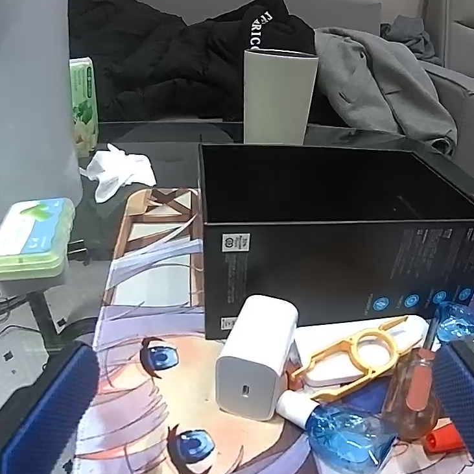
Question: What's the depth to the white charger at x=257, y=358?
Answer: The estimated depth of the white charger at x=257, y=358 from the camera is 15.3cm.

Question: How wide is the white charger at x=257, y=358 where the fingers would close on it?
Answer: In reality, the white charger at x=257, y=358 is 2.7cm wide.

